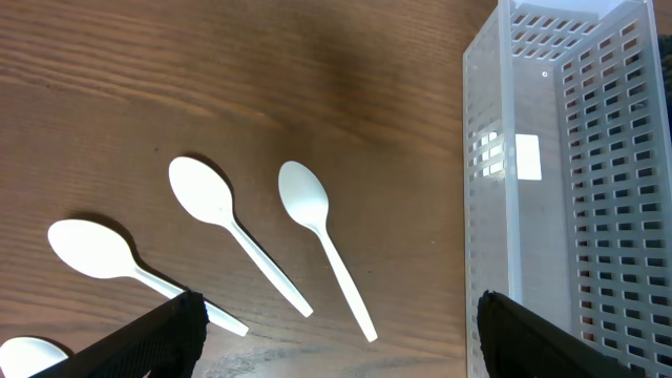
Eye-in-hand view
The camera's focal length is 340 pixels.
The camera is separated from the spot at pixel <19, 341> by 25.6cm.
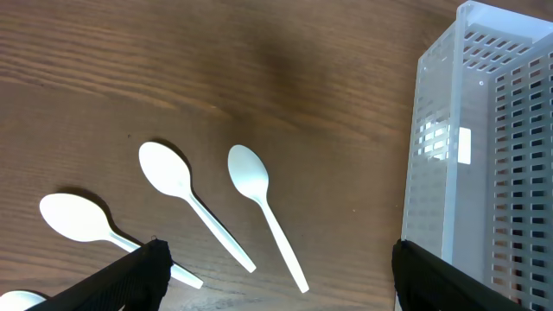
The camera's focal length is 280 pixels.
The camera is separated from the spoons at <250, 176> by 30.0cm.
